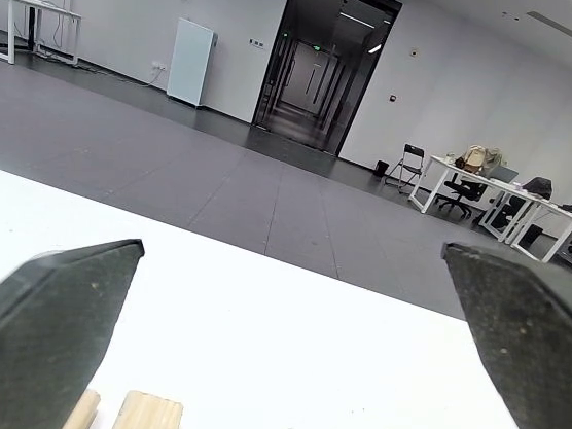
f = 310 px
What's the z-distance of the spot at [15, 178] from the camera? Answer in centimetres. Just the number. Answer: 40.8
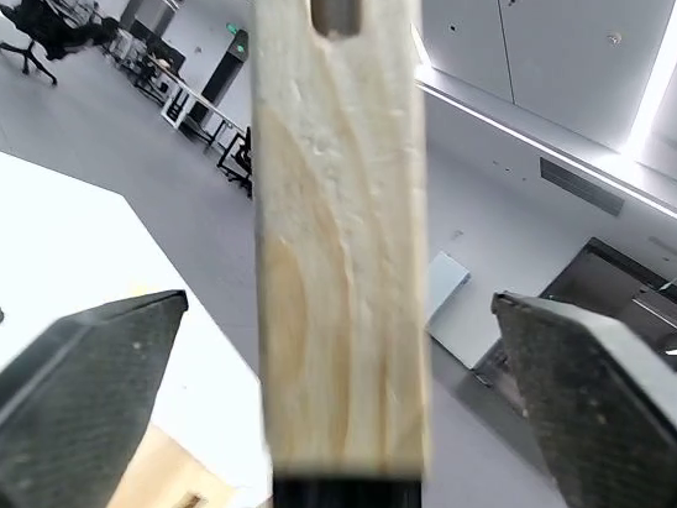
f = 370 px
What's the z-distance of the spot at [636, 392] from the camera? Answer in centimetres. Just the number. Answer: 5.9
